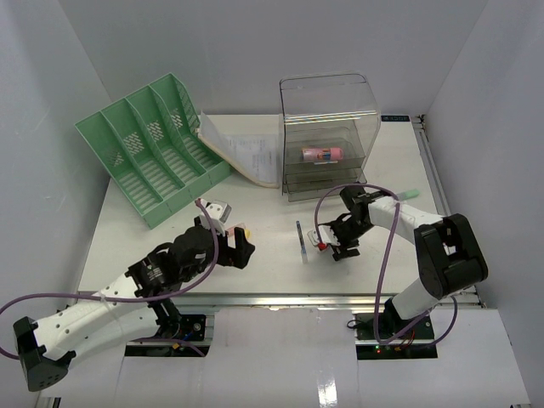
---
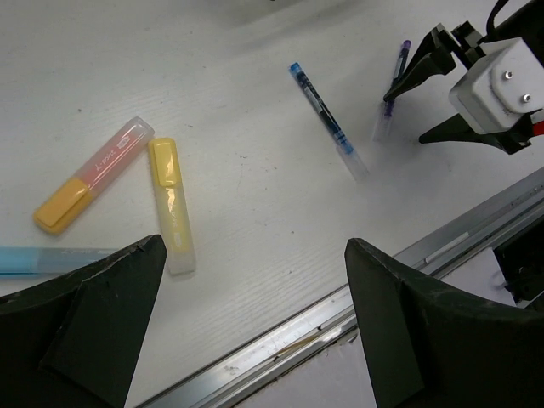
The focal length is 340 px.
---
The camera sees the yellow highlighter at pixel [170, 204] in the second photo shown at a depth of 11.2in.
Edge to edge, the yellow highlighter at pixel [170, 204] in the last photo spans 0.9in.
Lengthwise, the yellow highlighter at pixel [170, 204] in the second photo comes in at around 4.7in.
